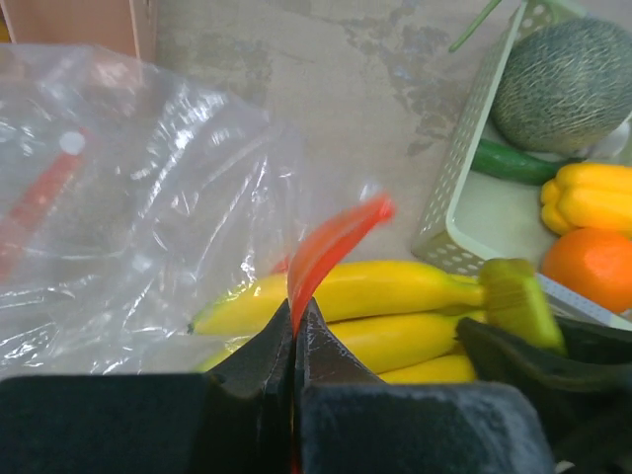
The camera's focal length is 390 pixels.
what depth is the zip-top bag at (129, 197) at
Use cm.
30.6
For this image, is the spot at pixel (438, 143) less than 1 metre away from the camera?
yep
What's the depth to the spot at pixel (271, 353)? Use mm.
92
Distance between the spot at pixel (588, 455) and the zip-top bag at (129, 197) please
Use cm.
31.8
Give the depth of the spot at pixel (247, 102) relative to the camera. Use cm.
36.0
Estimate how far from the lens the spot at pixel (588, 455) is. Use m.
0.112
